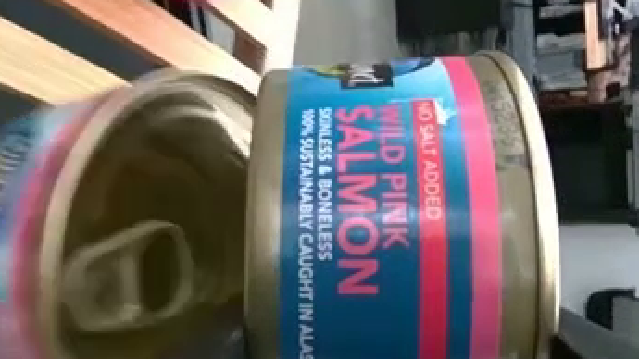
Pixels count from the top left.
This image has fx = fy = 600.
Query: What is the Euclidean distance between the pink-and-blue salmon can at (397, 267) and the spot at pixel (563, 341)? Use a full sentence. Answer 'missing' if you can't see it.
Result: The estimated distance from the spot at pixel (563, 341) to the pink-and-blue salmon can at (397, 267) is 2.5 centimeters.
